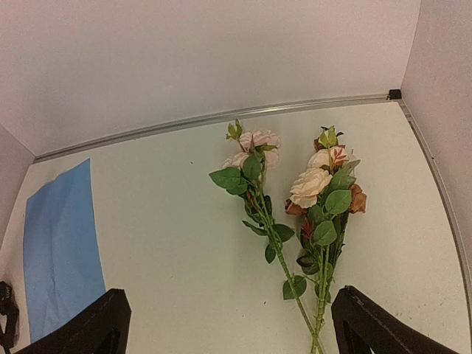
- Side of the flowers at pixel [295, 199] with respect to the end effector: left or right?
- Right
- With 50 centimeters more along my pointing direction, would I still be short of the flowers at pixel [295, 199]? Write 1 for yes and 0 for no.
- 0
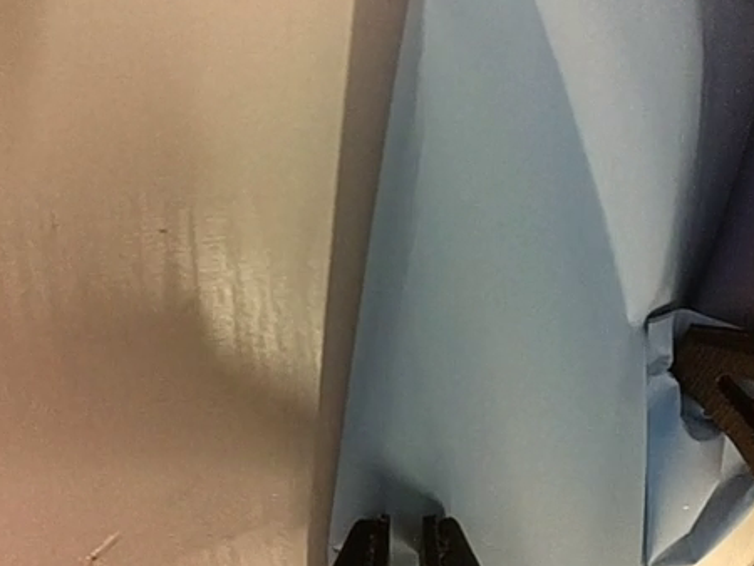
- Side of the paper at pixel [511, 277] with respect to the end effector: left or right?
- Right
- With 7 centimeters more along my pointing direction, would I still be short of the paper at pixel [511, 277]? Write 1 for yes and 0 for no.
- 0
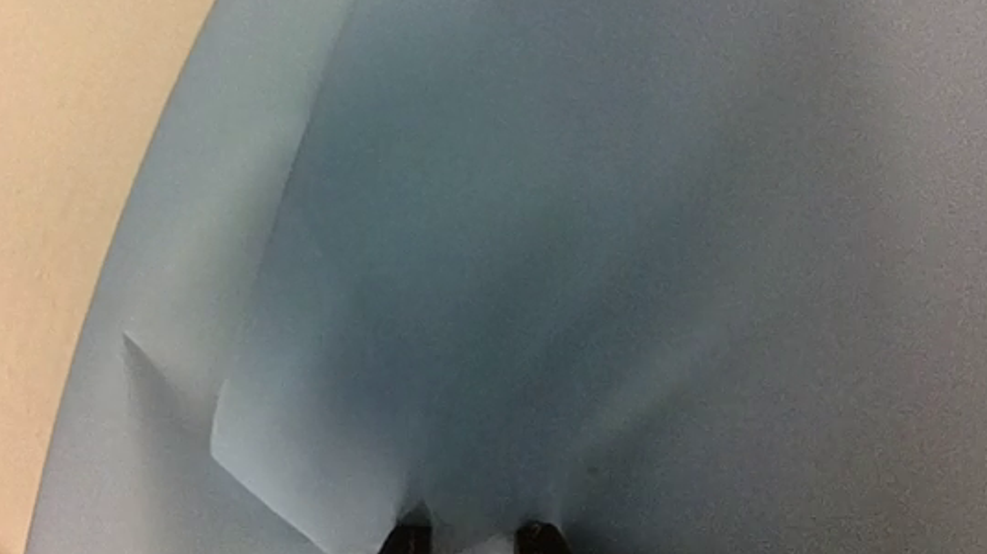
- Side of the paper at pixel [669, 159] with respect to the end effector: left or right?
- Right
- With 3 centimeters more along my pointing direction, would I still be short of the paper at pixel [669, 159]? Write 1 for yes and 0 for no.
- 0
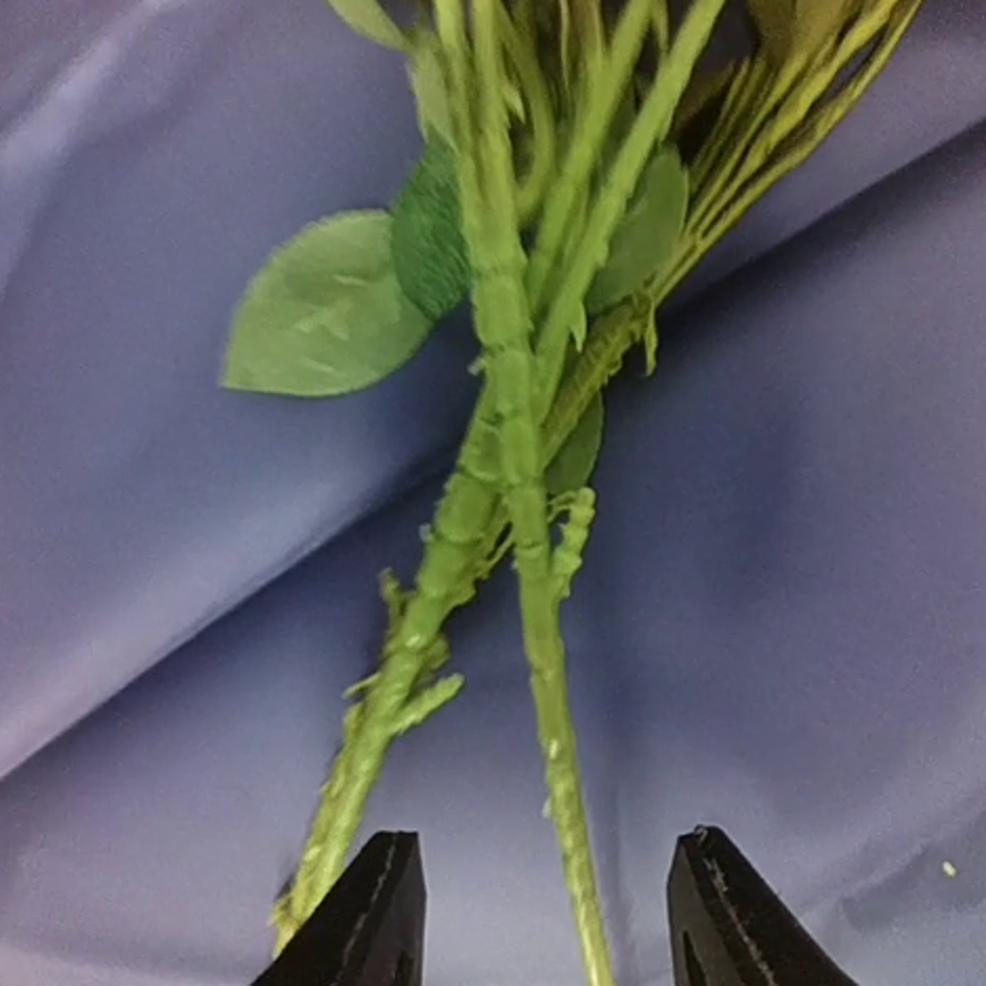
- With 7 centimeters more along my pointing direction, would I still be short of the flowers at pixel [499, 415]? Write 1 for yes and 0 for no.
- 0
